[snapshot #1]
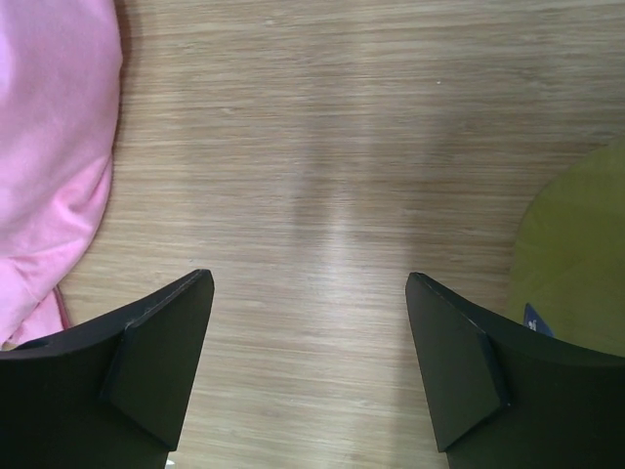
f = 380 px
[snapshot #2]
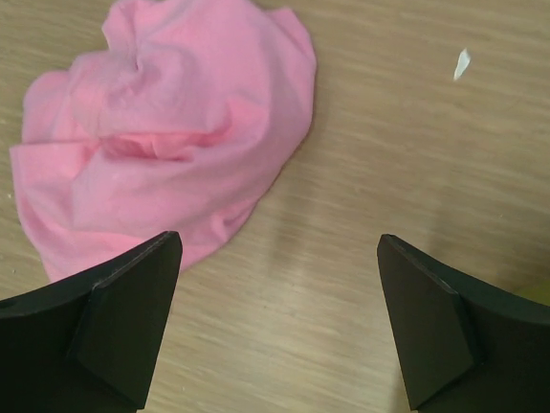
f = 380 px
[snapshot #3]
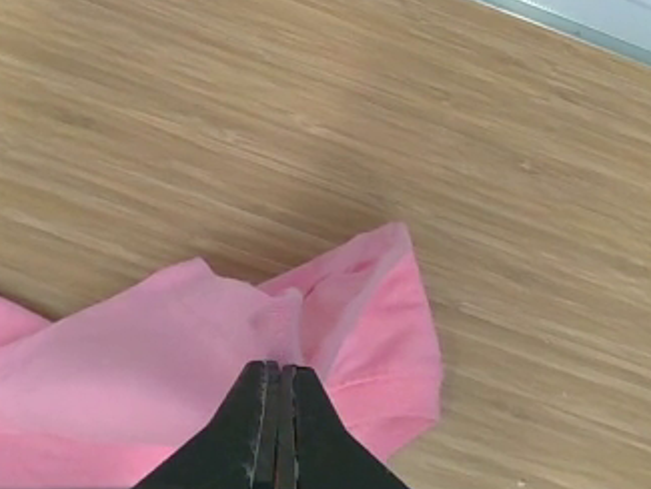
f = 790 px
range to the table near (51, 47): 36.0 centimeters
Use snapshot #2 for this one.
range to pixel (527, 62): 32.8 centimeters
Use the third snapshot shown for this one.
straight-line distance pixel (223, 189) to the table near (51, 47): 10.3 centimeters
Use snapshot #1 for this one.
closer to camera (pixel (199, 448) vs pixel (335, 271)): pixel (335, 271)
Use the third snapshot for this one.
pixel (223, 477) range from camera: 8.7 centimeters
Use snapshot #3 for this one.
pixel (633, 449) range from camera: 37.5 centimeters
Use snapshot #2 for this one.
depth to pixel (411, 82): 34.1 centimeters
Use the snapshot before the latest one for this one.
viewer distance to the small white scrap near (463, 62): 33.6 centimeters
